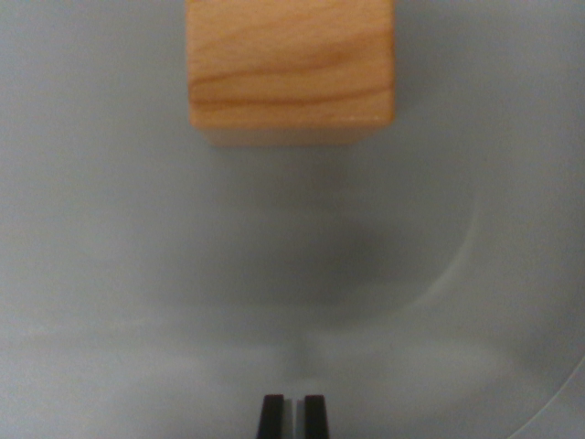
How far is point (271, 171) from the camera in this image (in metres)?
0.162

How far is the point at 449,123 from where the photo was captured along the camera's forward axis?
0.166m

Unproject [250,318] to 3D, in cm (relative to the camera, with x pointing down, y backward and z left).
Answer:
(2.8, -16.5, 1.3)

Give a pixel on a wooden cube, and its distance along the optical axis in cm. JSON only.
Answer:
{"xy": [291, 64], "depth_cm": 11.8}

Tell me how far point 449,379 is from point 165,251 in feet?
0.310

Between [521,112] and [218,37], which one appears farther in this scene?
[521,112]

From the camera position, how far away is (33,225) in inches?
6.20

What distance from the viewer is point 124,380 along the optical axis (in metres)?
0.164

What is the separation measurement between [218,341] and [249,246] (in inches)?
1.17

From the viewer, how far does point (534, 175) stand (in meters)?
0.170

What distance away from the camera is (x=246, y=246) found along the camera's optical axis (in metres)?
0.163

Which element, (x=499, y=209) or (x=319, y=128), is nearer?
(x=319, y=128)

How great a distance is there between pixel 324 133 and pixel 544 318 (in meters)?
0.096

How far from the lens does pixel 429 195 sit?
167 millimetres

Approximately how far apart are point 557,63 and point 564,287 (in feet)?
0.222

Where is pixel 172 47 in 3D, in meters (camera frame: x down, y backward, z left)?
(-0.050, -0.157, 0.035)

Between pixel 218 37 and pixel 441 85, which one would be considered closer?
pixel 218 37

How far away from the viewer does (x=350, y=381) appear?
0.170 metres
